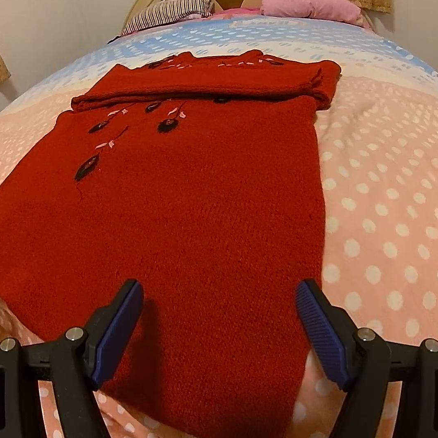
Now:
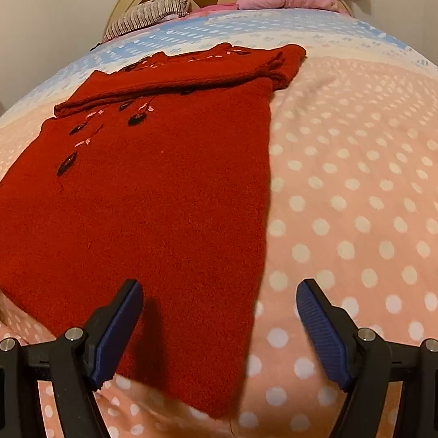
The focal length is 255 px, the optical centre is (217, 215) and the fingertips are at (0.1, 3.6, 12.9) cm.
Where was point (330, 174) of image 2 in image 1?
[380, 214]
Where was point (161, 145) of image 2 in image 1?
[194, 158]
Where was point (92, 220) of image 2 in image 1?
[114, 236]
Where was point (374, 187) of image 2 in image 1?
[419, 230]
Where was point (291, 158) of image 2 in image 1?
[343, 193]
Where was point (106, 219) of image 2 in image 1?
[132, 238]
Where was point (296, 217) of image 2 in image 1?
[347, 257]
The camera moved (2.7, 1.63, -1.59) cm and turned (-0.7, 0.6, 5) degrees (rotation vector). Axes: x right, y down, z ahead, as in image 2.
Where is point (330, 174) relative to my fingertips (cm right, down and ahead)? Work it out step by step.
Match in image 1: (380, 214)
Lens distortion: too large to triangulate
Depth by eye ~ 15.3 cm
Right of the camera ~ 7.3 cm
Down from the camera ~ -2.7 cm
Offset = (right, down, depth) - fingertips = (7.3, -2.7, 15.3) - (0.1, 3.6, 12.9) = (7.2, -6.3, 2.4) cm
Is that point where the fingertips would close? no
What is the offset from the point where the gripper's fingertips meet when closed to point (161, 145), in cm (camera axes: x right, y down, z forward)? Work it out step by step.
Match in image 1: (194, 158)
Lens distortion: too large to triangulate
Depth by eye ~ 20.4 cm
Right of the camera ~ -4.7 cm
Down from the camera ~ -5.9 cm
Offset = (right, down, depth) - fingertips = (-4.7, -5.9, 20.4) - (0.1, 3.6, 12.9) = (-4.8, -9.5, 7.5) cm
Is that point where the fingertips would close? no
